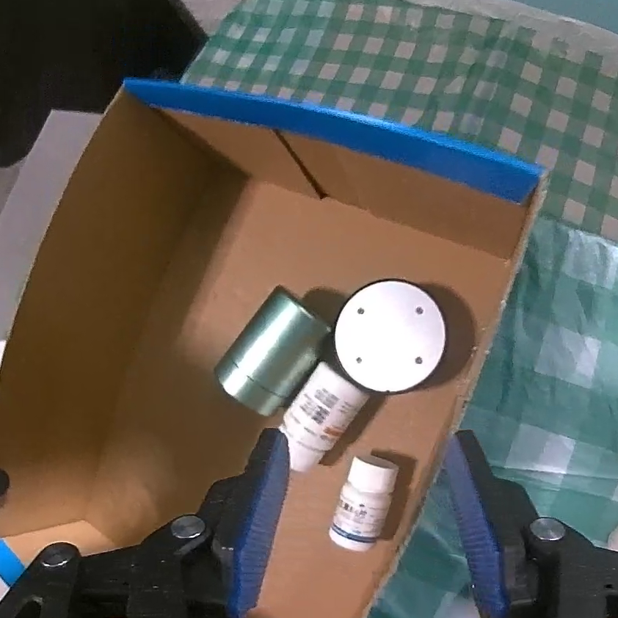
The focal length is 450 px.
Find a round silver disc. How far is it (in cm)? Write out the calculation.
Position in the image: (390, 337)
Opposite edges: (343, 369), (437, 304)
Size in the image = √((437 - 343)² + (369 - 304)²) = 114 px
True size ≈ 5.9 cm
Depth = focal length × true size / size in the image = 450 × 5.9 / 114 = 23.3 cm
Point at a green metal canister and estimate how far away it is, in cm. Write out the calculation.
Position in the image: (268, 357)
Opposite edges: (238, 402), (307, 310)
Size in the image = √((307 - 238)² + (402 - 310)²) = 115 px
True size ≈ 6.2 cm
Depth = focal length × true size / size in the image = 450 × 6.2 / 115 = 24.3 cm
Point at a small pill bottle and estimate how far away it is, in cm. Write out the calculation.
Position in the image: (363, 504)
Opposite edges: (338, 496), (388, 511)
Size in the image = √((388 - 338)² + (511 - 496)²) = 52 px
True size ≈ 2.8 cm
Depth = focal length × true size / size in the image = 450 × 2.8 / 52 = 24.2 cm
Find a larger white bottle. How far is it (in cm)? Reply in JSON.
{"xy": [323, 416], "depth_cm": 23.2}
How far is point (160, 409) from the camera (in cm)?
28.8
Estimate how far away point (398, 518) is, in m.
0.24
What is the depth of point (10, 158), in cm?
79.7
